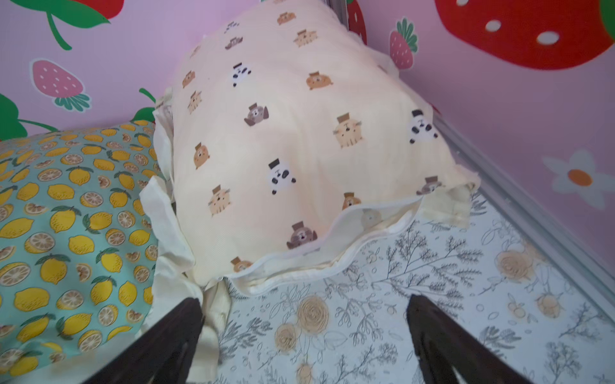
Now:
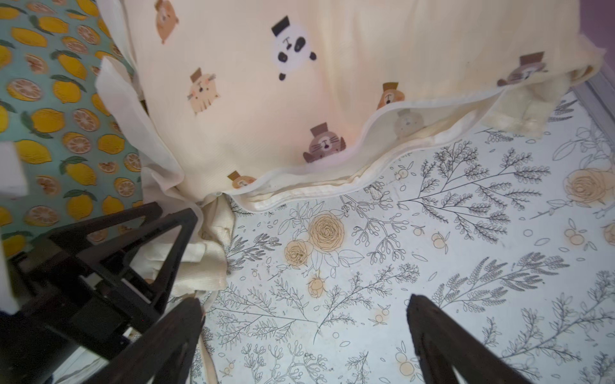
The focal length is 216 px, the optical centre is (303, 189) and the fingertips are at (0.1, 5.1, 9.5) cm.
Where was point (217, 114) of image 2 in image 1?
[227, 215]
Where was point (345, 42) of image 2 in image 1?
[313, 171]
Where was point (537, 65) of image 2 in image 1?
[436, 183]
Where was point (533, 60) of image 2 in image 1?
[433, 180]
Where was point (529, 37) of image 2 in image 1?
[426, 167]
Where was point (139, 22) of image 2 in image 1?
[181, 155]
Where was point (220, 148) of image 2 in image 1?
[227, 239]
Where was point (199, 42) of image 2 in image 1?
[220, 170]
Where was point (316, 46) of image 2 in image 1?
[295, 174]
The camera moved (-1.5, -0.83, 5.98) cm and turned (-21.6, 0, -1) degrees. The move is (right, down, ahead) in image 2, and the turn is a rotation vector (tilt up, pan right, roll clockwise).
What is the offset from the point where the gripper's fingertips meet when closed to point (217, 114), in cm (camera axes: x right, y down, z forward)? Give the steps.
In image 1: (227, 215)
Lens distortion: small, but non-square pixels can throw off triangulation
Depth: about 16.7 cm
Right of the camera: about -6.7 cm
Down from the camera: about -5.4 cm
Offset = (right, down, depth) - fingertips = (-6.7, -5.4, 16.7) - (0.1, 5.1, 9.5) = (-6.8, -10.5, 7.2) cm
Would the fingertips close on that exact spot? no
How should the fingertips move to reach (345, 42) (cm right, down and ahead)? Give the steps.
In image 1: (313, 171)
Lens distortion: small, but non-square pixels can throw off triangulation
Depth: about 14.3 cm
Right of the camera: about 2.7 cm
Down from the camera: about -9.1 cm
Offset = (right, down, depth) - fingertips = (2.7, -9.1, 14.3) - (0.1, 5.1, 9.5) = (2.6, -14.2, 4.8) cm
Would the fingertips close on that exact spot? no
